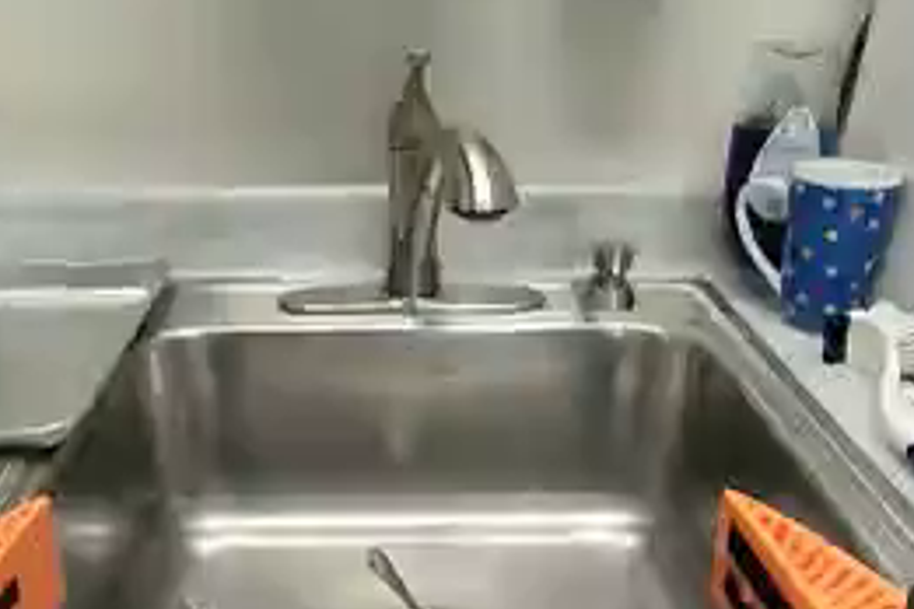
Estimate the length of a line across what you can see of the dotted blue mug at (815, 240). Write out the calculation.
Real size ≈ 14.6 cm
Edges: (790, 320), (841, 160)
Size in pixels = √((841 − 790)² + (320 − 160)²) = 168 px
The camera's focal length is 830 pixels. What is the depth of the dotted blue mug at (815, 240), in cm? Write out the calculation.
Distance = focal length × real size / size in pixels = 830 × 14.6 / 168 = 72.1 cm
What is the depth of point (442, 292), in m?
0.825
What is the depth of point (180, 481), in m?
0.788
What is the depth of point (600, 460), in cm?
81.2
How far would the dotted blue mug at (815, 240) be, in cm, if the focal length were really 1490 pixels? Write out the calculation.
Distance = focal length × real size / size in pixels = 1490 × 14.6 / 168 = 129.5 cm
